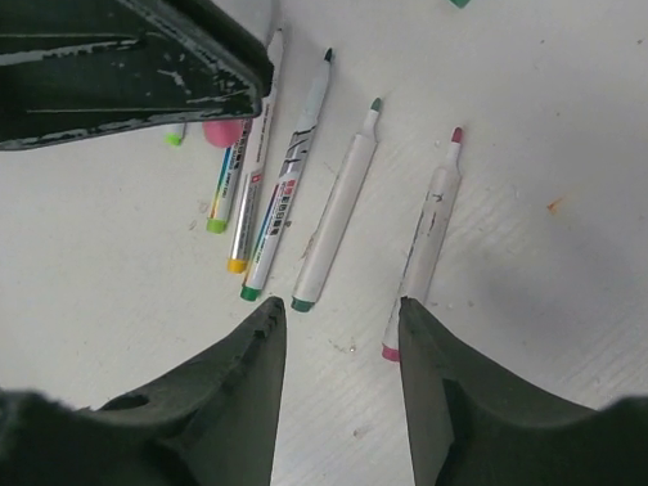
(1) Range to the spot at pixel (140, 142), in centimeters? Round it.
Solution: 30 centimeters
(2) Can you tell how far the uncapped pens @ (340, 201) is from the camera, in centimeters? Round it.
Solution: 24 centimeters
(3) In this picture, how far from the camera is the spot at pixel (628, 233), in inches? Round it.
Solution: 8 inches
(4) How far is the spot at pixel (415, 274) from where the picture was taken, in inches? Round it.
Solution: 9 inches
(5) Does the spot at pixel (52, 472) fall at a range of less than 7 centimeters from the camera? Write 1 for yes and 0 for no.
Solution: 1
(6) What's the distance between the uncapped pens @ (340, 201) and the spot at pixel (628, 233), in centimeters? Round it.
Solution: 13 centimeters
